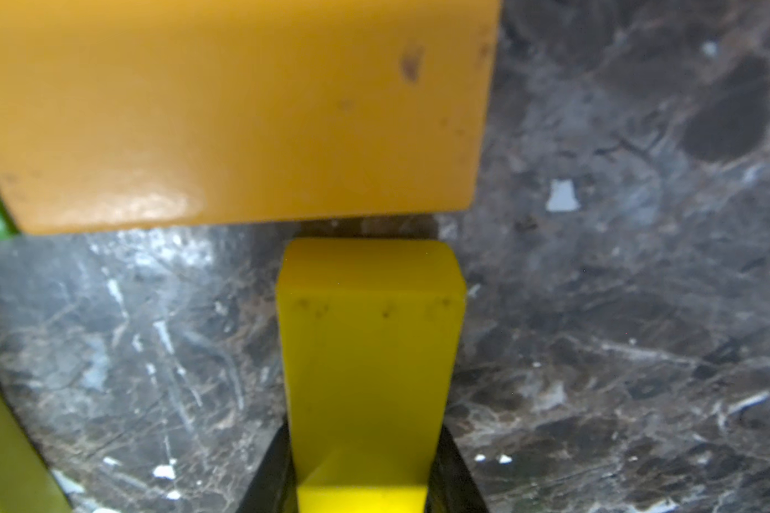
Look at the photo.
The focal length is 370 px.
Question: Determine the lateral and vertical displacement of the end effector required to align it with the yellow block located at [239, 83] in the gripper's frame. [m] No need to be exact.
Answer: Left: 0.01 metres; up: 0.08 metres.

